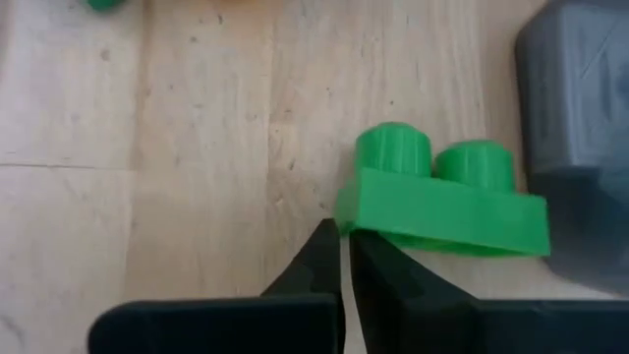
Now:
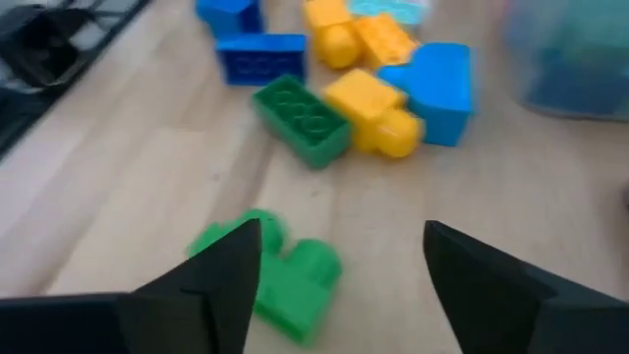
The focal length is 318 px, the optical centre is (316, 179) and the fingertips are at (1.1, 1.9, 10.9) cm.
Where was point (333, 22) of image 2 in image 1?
out of view
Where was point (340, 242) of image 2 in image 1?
[152, 131]
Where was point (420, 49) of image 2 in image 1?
out of view
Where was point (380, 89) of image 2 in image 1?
out of view
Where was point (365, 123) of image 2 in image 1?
out of view
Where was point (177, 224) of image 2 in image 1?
out of view
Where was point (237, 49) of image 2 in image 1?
out of view
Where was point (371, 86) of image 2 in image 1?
out of view
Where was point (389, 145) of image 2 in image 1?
out of view
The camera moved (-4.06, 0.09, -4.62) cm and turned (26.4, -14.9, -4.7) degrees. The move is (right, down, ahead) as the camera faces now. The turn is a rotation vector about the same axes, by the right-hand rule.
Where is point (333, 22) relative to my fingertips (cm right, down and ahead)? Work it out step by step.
In image 1: out of view, so can't triangulate
Depth by eye ≈ 23.3 cm
Right of the camera = (x - centre x) · depth / focal length = (333 - 316) · 23.3 / 318 = 1.2 cm
Down from the camera = (y - centre y) · depth / focal length = (22 - 179) · 23.3 / 318 = -11.5 cm
Offset = (right, down, depth) - fingertips = (1.2, -11.5, 23.3) - (1.1, 1.9, 10.9) = (0.1, -13.4, 12.4) cm
Between the fingers? no
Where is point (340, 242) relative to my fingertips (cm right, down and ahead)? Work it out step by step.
In image 1: (152, 131)
Lens distortion: small
Corrected for the turn = (152, 131) rotated by (-26.4, 14.9, 4.7) degrees = (242, 270)
Shift in x = 242 - 340 = -98 px
Pixels from centre = 242 - 316 = -74 px
Depth = (focal length · move right - pixels from centre · move ahead) / shift = (318 · (-4.06) - (-74) · (-4.62)) / (-98) = (-1291.08 - 341.88) / (-98) = -1632.96 / (-98) = 16.7 cm
Right of the camera = (x - centre x) · depth / focal length = (340 - 316) · 16.7 / 318 = 1.3 cm
Down from the camera = (y - centre y) · depth / focal length = (242 - 179) · 16.7 / 318 = 3.3 cm
Offset = (right, down, depth) - fingertips = (1.3, 3.3, 16.7) - (1.1, 1.9, 10.9) = (0.2, 1.4, 5.8) cm
Between the fingers? no
